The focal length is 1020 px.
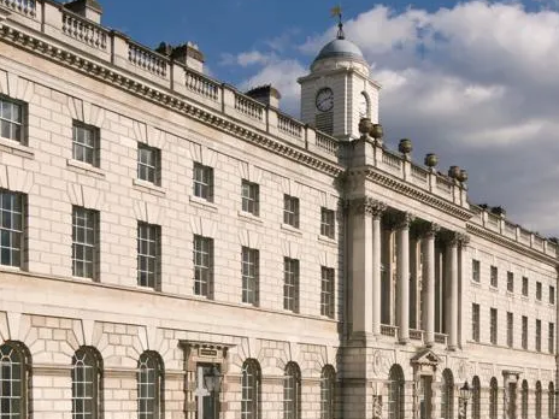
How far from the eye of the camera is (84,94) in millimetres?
31089

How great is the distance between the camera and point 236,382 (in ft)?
121

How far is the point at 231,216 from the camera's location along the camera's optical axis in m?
37.3

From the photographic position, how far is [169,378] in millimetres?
33556

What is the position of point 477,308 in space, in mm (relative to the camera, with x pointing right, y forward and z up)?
(11586, 59448, -5816)

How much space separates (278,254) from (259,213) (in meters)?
1.96

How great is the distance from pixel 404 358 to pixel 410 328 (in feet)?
8.49

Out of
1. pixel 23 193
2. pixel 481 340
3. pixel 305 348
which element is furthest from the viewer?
pixel 481 340

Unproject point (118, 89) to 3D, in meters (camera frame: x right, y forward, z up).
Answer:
(-5.03, 32.41, 3.76)

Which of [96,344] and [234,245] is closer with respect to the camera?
[96,344]

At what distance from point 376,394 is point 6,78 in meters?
23.2

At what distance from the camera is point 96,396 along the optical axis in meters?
30.5

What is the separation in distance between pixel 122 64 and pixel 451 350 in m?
27.2

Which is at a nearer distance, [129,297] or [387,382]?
[129,297]

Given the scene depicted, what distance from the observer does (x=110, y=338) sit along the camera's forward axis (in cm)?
3104

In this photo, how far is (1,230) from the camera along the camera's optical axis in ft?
91.2

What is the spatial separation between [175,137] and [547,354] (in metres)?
44.1

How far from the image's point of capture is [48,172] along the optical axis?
29222 millimetres

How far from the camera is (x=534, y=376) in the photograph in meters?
67.8

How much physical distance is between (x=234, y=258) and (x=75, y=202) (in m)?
8.52

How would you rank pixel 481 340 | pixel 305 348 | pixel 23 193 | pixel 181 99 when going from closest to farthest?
pixel 23 193
pixel 181 99
pixel 305 348
pixel 481 340

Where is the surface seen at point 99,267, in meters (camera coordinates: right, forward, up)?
(-5.38, 30.97, -1.75)
